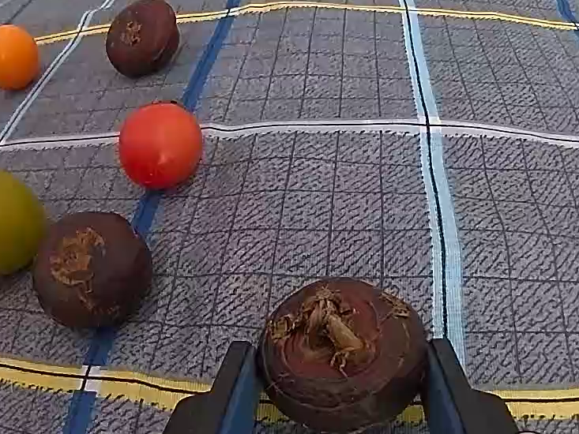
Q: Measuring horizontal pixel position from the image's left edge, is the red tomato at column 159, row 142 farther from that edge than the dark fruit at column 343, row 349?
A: No.
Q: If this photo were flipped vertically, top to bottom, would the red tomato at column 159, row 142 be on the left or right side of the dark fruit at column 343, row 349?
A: Left.
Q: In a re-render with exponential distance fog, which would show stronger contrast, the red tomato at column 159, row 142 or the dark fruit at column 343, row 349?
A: The dark fruit.
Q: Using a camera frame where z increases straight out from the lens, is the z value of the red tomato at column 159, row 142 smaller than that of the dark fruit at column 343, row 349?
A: No.
